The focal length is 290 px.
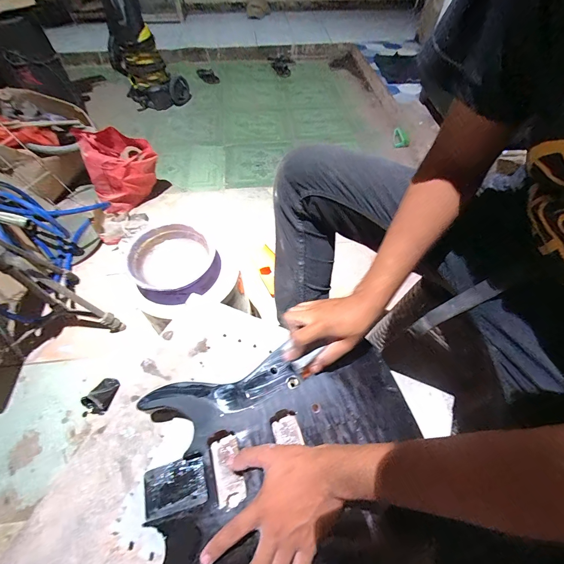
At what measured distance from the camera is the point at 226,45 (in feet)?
7.089

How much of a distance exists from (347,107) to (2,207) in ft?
5.875

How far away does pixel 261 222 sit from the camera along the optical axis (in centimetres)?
126.3

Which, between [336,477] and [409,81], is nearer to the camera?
[336,477]

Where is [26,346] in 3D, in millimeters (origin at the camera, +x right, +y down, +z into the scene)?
(-815, 205, 918)

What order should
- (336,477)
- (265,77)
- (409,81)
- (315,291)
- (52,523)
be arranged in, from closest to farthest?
(336,477), (52,523), (315,291), (409,81), (265,77)

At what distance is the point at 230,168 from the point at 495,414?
1419mm

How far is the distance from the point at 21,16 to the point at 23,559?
6.696ft

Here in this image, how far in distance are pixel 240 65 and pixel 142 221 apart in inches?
65.17

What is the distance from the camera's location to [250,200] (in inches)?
52.79

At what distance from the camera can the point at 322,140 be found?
5.433ft

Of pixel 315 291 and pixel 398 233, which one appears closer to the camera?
pixel 398 233

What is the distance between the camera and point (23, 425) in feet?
2.663

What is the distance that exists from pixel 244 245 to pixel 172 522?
0.948m

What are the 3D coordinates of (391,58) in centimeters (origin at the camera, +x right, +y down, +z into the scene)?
(75.8, -154.4, 198.4)

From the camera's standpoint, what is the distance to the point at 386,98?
181.6cm

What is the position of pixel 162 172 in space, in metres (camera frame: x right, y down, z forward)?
(-0.583, -0.534, 1.405)

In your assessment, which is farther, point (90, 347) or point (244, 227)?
point (244, 227)

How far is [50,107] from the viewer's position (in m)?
1.444

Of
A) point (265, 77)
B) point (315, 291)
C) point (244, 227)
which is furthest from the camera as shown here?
point (265, 77)

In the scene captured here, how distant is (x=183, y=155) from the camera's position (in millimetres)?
1488

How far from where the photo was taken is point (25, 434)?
2.584 ft

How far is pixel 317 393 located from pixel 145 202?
1.213 metres
